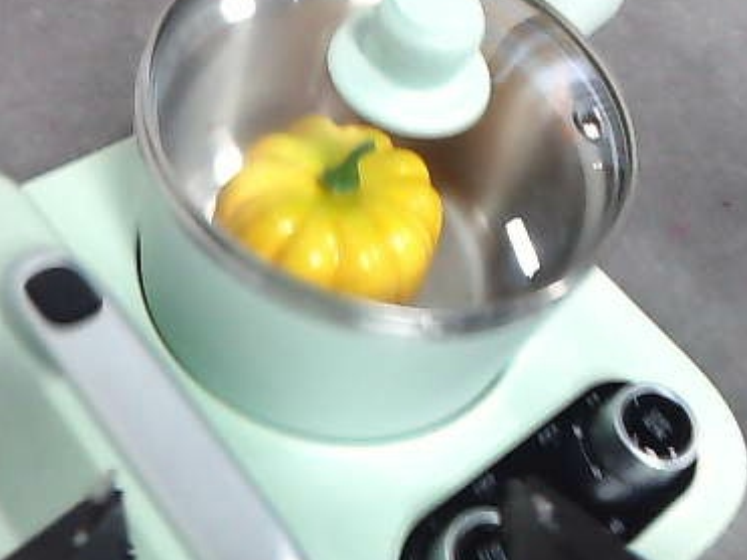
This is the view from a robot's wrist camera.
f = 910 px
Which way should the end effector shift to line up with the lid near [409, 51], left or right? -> I'm going with right.
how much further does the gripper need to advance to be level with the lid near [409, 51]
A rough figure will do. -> 15 cm along the approach axis.
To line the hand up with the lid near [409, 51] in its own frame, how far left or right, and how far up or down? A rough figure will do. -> Go 2 cm to the right and 5 cm up.
